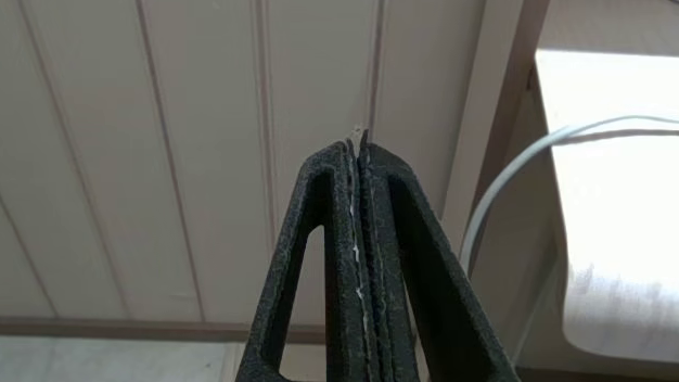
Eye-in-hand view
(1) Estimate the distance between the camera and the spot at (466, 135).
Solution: 28.1 inches.
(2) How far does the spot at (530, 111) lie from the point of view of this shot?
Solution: 20.5 inches.
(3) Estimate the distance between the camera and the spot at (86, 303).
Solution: 40.7 inches.
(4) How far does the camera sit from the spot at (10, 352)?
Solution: 42.0 inches.
